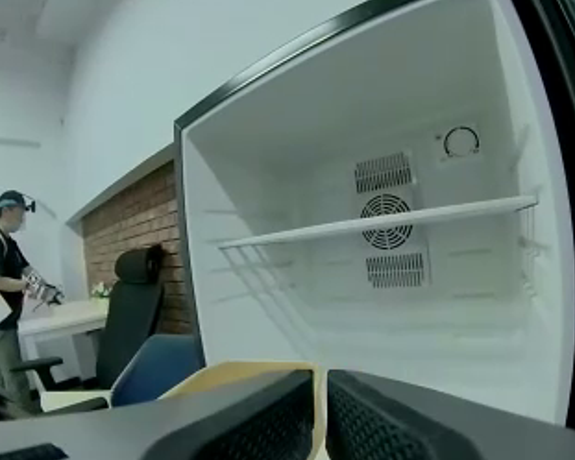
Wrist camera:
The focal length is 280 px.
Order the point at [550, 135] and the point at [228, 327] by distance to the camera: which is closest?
the point at [550, 135]

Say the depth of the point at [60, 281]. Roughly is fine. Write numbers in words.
two hundred six centimetres

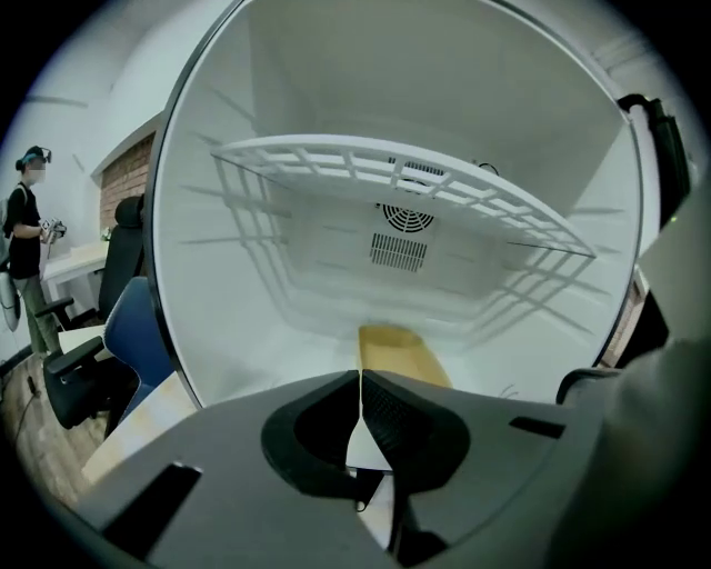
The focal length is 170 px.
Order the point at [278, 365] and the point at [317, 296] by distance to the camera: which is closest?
the point at [278, 365]

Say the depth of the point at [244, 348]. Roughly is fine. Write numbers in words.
twenty-one centimetres

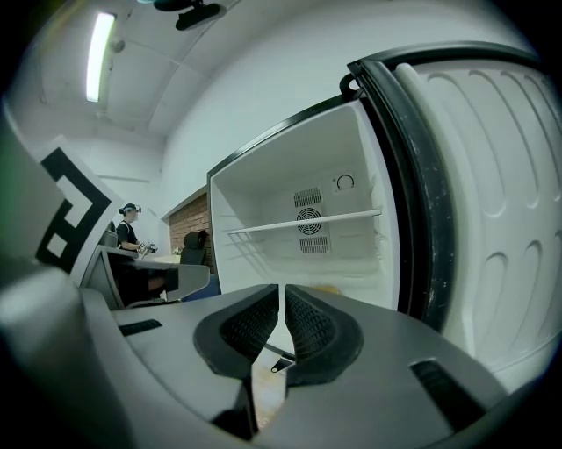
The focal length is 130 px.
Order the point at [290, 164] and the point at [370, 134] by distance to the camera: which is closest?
the point at [370, 134]

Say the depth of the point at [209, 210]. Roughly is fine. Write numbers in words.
thirty-five centimetres

